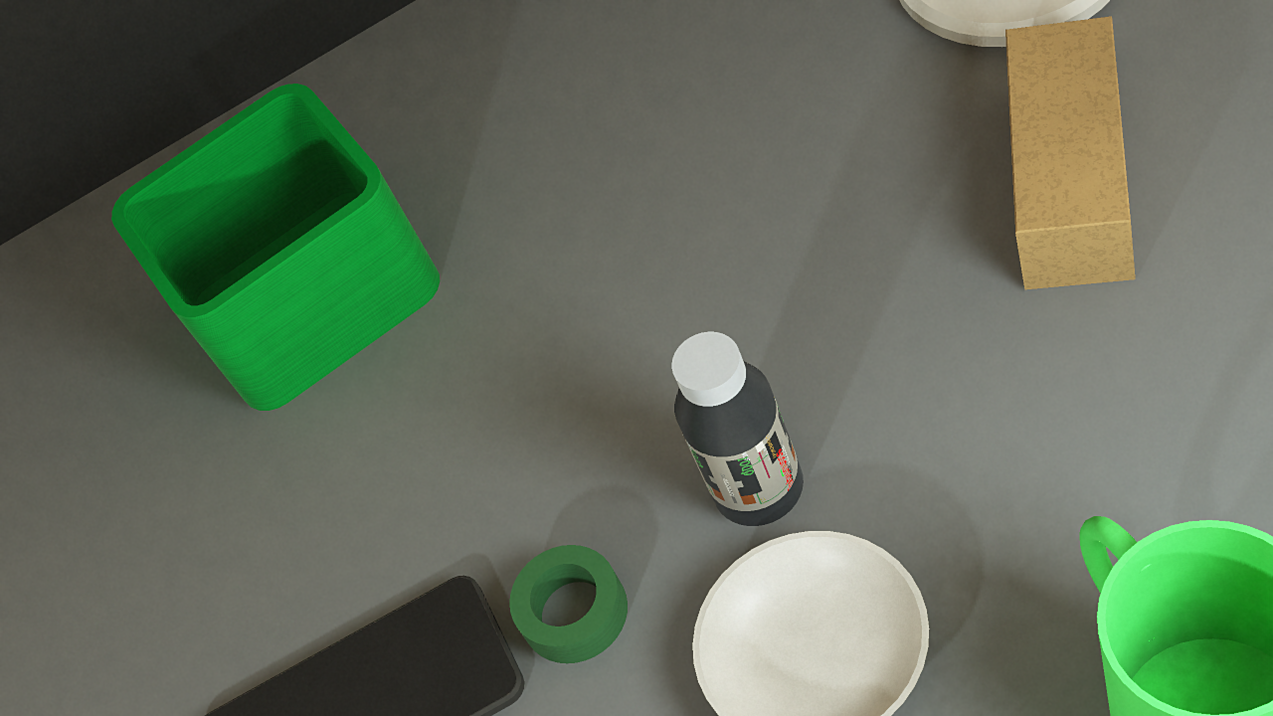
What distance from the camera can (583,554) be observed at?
89.5 centimetres

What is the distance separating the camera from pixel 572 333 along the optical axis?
39.05 inches

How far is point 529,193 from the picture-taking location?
1.05m

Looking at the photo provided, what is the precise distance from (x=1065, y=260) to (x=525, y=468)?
0.921ft

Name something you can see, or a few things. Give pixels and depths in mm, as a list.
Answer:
- bottle (735, 431): 837 mm
- box (1068, 155): 913 mm

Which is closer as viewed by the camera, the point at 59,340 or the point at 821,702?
the point at 821,702

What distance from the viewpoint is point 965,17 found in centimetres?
101.7

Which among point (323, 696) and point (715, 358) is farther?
point (323, 696)

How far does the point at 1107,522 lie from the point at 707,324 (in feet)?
0.90

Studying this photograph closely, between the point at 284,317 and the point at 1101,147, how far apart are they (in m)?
0.41

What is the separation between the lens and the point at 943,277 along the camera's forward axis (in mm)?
951

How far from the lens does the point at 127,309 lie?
3.550 ft

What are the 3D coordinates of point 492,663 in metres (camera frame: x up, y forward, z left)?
(-0.141, 0.888, 0.066)

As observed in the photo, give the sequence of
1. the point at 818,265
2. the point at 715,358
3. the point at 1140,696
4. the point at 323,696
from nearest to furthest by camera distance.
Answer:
the point at 1140,696 < the point at 715,358 < the point at 323,696 < the point at 818,265

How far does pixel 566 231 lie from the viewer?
1031 mm

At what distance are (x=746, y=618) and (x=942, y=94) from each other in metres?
0.32

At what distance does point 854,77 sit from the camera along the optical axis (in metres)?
1.04

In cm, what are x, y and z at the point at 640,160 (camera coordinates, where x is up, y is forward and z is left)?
(10.7, 104.5, -0.2)
